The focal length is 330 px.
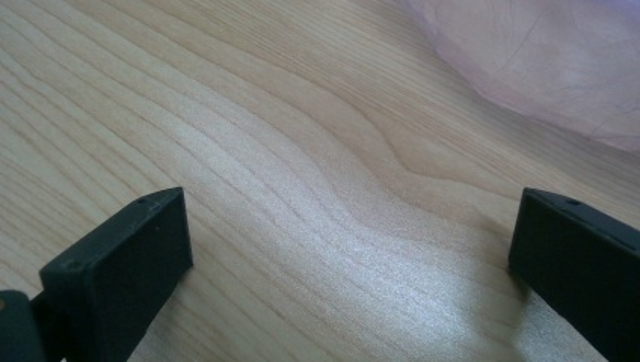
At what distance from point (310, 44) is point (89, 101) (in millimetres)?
89

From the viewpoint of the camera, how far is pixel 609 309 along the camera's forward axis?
0.062m

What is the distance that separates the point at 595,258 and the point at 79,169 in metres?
0.146

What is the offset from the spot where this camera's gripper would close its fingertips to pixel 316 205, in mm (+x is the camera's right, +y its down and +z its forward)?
(-10, 2, -5)

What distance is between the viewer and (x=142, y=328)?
0.221 ft

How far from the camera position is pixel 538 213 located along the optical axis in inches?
3.00

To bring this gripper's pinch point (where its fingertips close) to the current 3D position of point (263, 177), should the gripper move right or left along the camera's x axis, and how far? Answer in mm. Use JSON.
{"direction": "left", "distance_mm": 28}

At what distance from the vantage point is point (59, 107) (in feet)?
0.402

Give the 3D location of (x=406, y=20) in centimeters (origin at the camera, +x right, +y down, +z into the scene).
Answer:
(3.8, -7.0, 14.3)

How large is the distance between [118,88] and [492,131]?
5.62 inches

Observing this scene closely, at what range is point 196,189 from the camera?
0.109 metres

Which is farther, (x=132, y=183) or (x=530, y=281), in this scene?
(x=132, y=183)

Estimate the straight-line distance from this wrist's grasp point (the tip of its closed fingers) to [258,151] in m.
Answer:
0.035

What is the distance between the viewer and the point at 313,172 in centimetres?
11.2

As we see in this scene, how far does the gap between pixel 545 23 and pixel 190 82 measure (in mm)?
153

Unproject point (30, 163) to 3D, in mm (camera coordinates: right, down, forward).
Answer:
(-99, -6, 112)

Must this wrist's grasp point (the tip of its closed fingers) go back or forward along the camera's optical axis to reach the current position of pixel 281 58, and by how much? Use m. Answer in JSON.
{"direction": "forward", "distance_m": 0.021}

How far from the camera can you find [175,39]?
0.454 feet

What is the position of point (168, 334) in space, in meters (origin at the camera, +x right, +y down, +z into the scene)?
(-0.042, 0.043, 0.091)

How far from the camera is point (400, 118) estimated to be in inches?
4.76

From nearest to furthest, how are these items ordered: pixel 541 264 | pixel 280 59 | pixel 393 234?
pixel 541 264 → pixel 393 234 → pixel 280 59

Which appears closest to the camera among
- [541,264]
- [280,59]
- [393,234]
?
[541,264]

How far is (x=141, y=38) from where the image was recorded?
13.9 cm

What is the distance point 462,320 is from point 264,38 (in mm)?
127

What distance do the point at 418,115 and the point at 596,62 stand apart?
0.079 metres

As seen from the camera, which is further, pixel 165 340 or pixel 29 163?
pixel 29 163

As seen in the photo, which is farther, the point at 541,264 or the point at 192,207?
the point at 192,207
